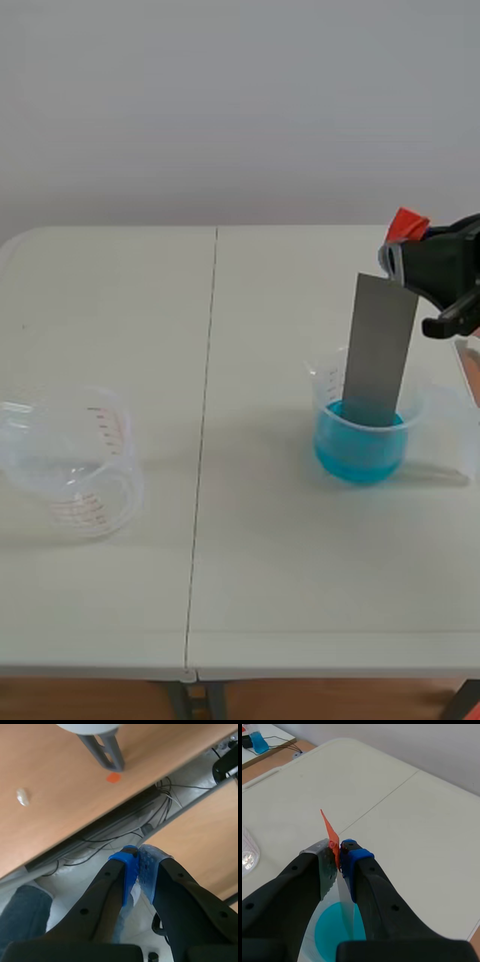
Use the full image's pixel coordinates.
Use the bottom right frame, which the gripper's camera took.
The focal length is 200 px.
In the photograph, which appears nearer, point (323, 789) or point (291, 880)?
point (291, 880)

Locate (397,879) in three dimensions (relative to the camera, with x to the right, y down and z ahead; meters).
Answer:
(0.057, 0.056, 0.302)

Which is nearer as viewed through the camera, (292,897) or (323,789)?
(292,897)

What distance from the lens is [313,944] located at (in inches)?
10.08

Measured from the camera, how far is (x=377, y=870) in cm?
9.0

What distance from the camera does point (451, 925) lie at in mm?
262

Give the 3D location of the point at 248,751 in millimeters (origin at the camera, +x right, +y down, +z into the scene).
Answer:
(-536, -437, 905)

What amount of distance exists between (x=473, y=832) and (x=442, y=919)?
169 millimetres

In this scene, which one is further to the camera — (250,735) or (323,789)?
(250,735)

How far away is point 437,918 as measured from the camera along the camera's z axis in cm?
26.8

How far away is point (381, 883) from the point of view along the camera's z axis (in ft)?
0.258

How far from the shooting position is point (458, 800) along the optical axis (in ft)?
1.276

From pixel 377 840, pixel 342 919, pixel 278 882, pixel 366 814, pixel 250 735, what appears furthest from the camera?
pixel 250 735

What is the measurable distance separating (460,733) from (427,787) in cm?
19.1

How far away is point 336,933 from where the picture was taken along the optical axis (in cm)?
25.2

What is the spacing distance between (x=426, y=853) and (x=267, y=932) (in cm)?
29.7

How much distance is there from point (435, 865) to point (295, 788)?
33.2cm

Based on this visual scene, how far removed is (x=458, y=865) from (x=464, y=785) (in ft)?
1.109

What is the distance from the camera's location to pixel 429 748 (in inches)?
21.70

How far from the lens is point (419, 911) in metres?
0.274

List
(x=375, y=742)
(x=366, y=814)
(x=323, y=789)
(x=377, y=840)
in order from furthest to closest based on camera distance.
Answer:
(x=375, y=742) → (x=323, y=789) → (x=366, y=814) → (x=377, y=840)

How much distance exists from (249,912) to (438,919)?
0.264 metres

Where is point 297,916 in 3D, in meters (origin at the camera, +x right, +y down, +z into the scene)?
(-0.028, 0.032, 0.084)
